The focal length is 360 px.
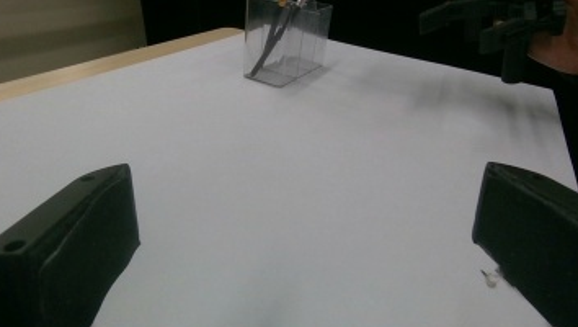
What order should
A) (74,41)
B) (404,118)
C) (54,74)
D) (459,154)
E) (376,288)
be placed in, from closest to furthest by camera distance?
(376,288) < (459,154) < (404,118) < (54,74) < (74,41)

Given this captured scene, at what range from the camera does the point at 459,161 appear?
0.338m

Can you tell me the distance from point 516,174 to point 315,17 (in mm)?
404

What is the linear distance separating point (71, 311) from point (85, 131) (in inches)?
11.40

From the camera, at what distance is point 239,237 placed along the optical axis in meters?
0.223

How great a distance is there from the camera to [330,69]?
0.520 meters

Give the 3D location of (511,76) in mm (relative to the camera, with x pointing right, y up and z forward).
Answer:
(270, 106, 439)

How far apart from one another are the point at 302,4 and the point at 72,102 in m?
0.274

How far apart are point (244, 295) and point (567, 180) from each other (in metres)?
0.315

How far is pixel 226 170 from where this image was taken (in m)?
0.282

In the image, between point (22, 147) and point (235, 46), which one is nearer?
point (22, 147)

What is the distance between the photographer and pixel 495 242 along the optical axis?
0.094 metres

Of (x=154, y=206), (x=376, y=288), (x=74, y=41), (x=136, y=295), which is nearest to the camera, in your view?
(x=136, y=295)

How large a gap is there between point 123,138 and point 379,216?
8.79 inches

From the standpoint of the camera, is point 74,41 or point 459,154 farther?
point 74,41

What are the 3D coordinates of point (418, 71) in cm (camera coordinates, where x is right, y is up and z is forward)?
(19.8, 14.2, 54.9)

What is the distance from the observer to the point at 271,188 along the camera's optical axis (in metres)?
0.270

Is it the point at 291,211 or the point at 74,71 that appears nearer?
the point at 291,211

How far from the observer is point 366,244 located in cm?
23.3

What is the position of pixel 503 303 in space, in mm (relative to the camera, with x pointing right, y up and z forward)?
(121, -79, 209)

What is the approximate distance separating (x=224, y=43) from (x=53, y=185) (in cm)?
39.9

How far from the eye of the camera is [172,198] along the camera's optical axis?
24.7cm

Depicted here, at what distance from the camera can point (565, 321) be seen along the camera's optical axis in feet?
0.251
